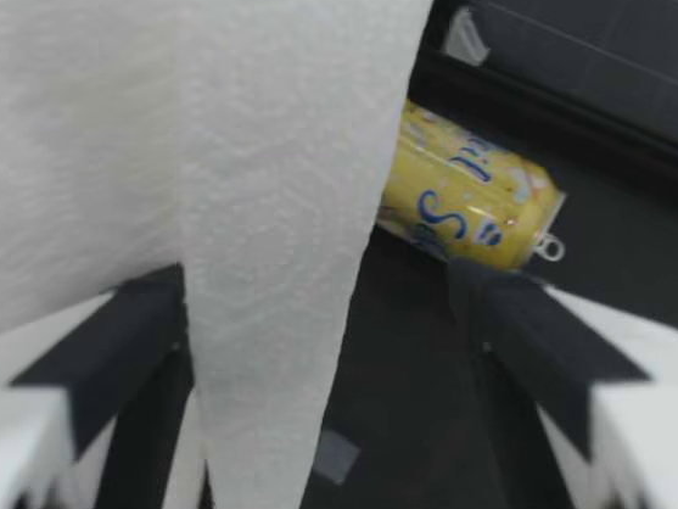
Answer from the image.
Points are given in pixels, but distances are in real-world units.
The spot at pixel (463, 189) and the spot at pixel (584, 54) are 0.255 m apart.
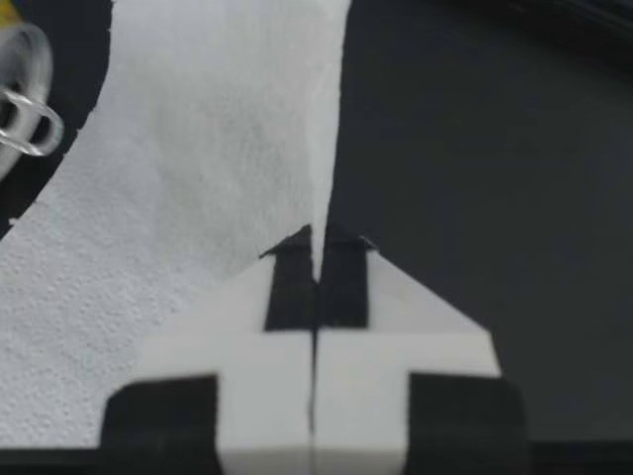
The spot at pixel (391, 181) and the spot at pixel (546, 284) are 0.071 m apart.
